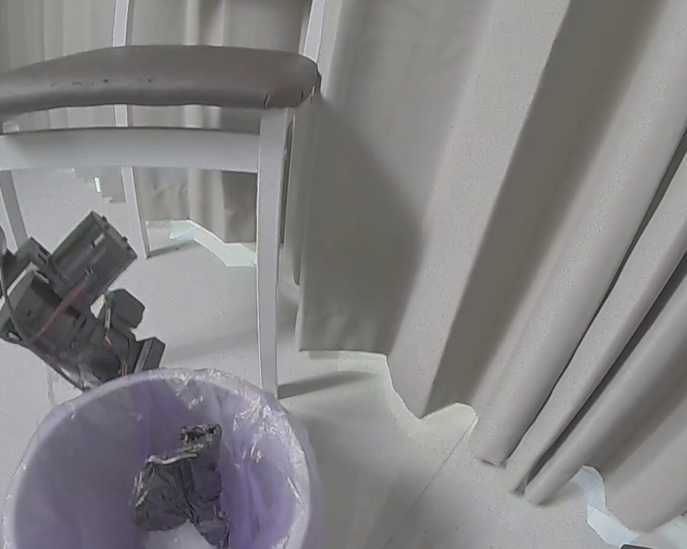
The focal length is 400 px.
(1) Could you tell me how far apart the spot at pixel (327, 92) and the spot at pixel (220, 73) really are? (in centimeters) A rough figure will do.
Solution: 13 cm.
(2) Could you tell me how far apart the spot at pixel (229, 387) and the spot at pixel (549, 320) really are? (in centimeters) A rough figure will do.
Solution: 32 cm.
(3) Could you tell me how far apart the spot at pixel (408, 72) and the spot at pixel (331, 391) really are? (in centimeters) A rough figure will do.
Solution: 47 cm.
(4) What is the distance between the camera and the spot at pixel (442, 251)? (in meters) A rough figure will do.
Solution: 0.50 m.
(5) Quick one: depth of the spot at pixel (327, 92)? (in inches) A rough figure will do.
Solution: 18 in.
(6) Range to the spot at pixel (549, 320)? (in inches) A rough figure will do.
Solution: 15 in.
